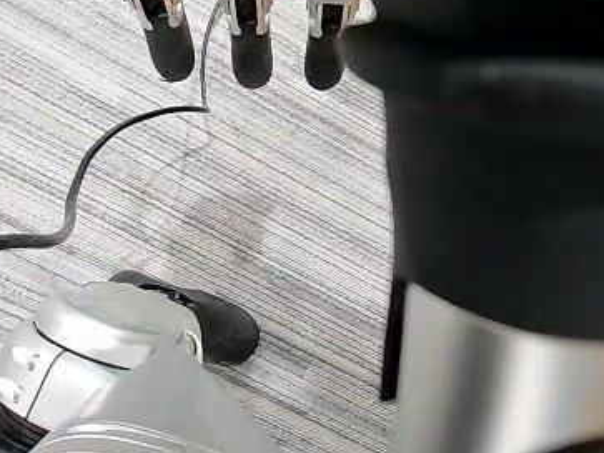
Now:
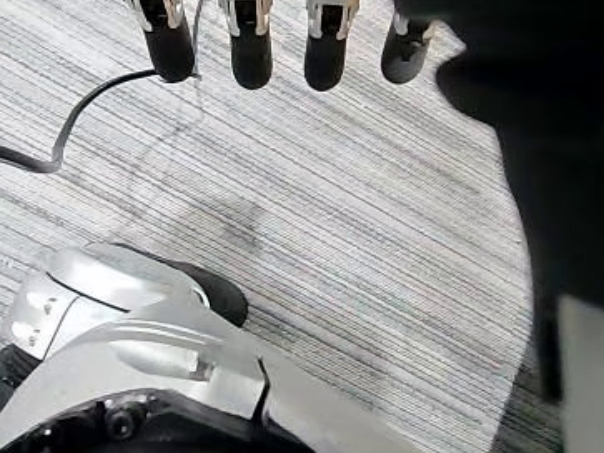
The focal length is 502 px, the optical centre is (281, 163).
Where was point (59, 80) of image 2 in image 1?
[69, 109]
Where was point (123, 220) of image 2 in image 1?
[134, 247]
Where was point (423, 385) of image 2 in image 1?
hidden
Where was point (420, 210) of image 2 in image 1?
hidden
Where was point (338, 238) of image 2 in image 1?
[350, 262]
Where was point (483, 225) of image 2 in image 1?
hidden
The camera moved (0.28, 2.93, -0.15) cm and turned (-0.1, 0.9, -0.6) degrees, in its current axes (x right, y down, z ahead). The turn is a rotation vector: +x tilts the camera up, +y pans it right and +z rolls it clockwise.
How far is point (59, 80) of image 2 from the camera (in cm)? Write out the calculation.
Same point in image 1: (69, 109)
Lens distortion: small
Corrected for the turn = (69, 109) rotated by (0.1, -0.9, 0.6) degrees = (60, 105)
Disparity in y = 105 - 80 = 25 px
Pixels from centre = 105 - 163 = -58 px
Depth = (focal length * move down - pixels from centre * move ahead) / disparity = (502 * 2.93 - (-58) * (-0.15)) / 25 = (1470.86 - 8.7) / 25 = 1462.16 / 25 = 58.5 cm
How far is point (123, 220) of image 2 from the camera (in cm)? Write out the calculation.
Same point in image 1: (134, 247)
Lens distortion: small
Corrected for the turn = (134, 247) rotated by (0.1, -0.9, 0.6) degrees = (125, 245)
Disparity in y = 245 - 220 = 25 px
Pixels from centre = 245 - 163 = 82 px
Depth = (focal length * move down - pixels from centre * move ahead) / disparity = (502 * 2.93 - 82 * (-0.15)) / 25 = (1470.86 - (-12.3)) / 25 = 1483.16 / 25 = 59.3 cm
